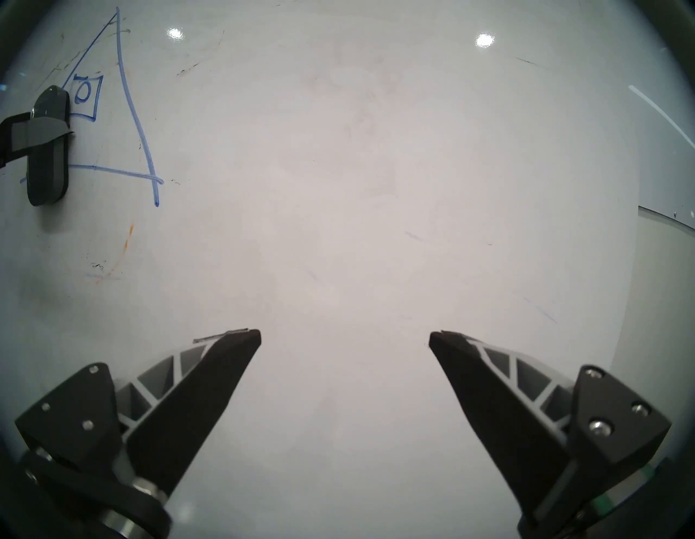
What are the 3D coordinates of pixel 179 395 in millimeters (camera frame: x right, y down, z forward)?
(-44, 35, 64)

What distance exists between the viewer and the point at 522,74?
0.18 m

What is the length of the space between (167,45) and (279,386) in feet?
1.05

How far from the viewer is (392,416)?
219 mm

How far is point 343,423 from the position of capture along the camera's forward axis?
0.727ft

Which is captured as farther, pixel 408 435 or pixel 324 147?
pixel 408 435

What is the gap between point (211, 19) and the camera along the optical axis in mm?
188

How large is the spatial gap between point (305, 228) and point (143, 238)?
0.14 meters

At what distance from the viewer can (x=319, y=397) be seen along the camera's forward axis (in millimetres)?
220

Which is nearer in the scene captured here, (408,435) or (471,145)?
(471,145)

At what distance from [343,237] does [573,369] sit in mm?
248

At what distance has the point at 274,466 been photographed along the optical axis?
0.23 meters

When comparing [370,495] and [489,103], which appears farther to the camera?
[370,495]

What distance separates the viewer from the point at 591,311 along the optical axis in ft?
0.67

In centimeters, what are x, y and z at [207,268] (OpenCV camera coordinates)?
(-11.3, 0.4, 21.1)

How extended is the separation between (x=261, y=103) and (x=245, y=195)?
7.4 cm

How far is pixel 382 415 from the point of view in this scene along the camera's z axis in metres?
0.22

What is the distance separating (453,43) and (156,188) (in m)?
0.27

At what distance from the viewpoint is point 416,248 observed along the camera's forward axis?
20.5cm

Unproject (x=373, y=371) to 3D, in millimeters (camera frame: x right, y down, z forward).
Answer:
(24, 90, 216)

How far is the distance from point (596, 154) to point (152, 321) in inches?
16.64
